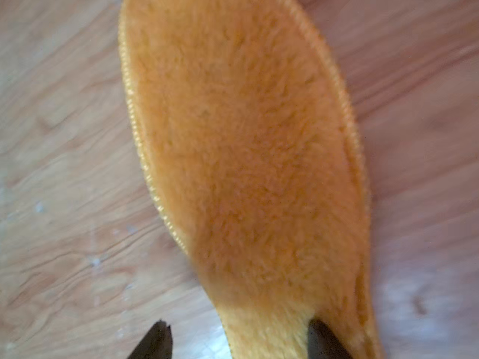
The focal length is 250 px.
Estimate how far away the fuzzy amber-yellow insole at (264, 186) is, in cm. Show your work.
True size ≈ 7.7 cm
Edge pixels: (159, 211), (362, 164)
Size in the image = sqrt((362 - 159)^2 + (211 - 164)^2) = 208 px
Distance = focal length * true size / size in the image = 250 * 7.7 / 208 = 9.3 cm
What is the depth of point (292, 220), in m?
0.088
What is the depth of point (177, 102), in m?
0.094
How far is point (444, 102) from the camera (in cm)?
7.5
